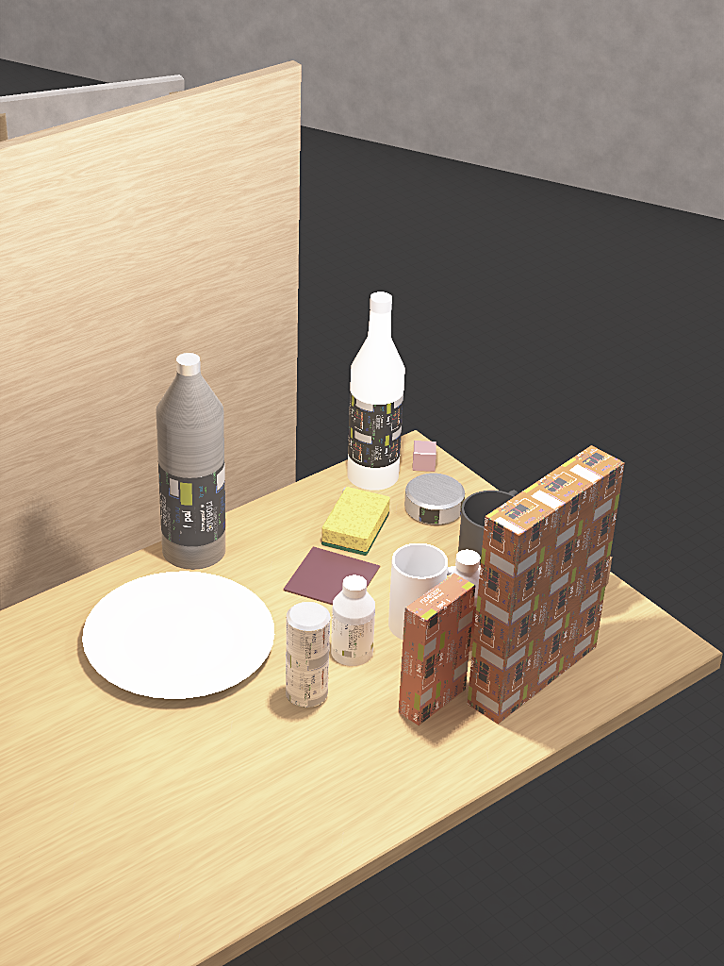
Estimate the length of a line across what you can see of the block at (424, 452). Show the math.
Physical span ≈ 4.3 cm
Edges: (424, 441), (424, 470)
Apparent span = 470 - 441 = 29 px
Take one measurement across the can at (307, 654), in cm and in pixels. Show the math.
Physical span ≈ 5.2 cm
Edges: (286, 654), (328, 654)
Apparent span = 328 - 286 = 42 px
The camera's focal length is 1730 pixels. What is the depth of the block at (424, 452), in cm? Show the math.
Depth = focal length * physical span / apparent span = 1730 * 4.3 / 29 = 256.5 cm
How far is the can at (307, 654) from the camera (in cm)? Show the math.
Depth = focal length * physical span / apparent span = 1730 * 5.2 / 42 = 214.2 cm
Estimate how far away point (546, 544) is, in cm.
201.6
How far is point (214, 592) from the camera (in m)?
2.30
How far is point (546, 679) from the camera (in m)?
2.18
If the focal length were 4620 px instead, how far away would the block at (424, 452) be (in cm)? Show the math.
Depth = focal length * physical span / apparent span = 4620 * 4.3 / 29 = 685.0 cm
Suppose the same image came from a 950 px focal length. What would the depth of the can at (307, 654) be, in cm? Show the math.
Depth = focal length * physical span / apparent span = 950 * 5.2 / 42 = 117.6 cm
